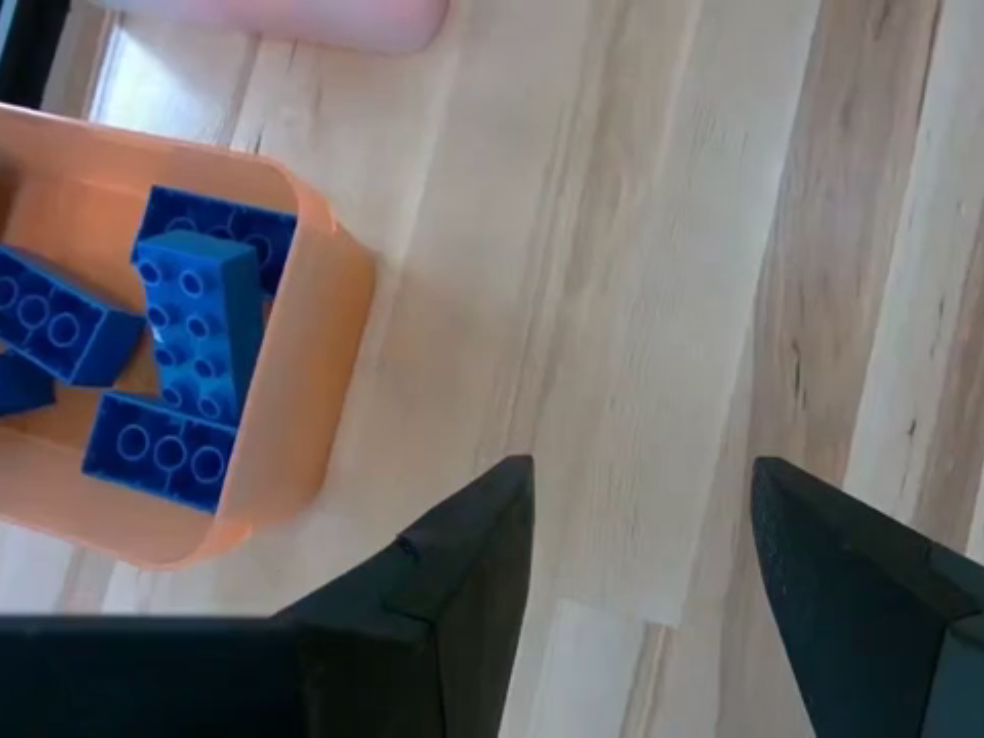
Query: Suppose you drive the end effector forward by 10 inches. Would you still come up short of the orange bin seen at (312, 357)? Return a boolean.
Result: False
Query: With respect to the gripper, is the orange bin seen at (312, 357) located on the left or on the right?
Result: Left.
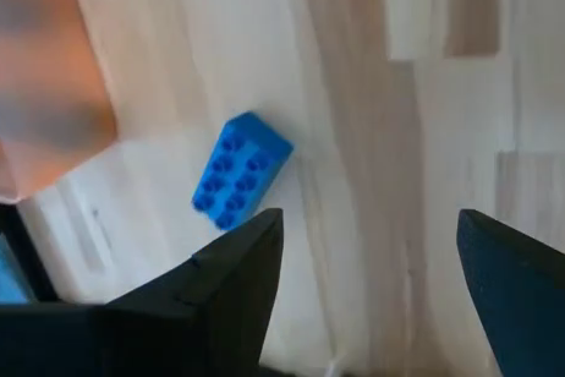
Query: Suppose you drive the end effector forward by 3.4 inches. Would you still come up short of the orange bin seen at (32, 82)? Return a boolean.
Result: True
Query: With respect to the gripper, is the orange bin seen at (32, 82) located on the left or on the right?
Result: Left.
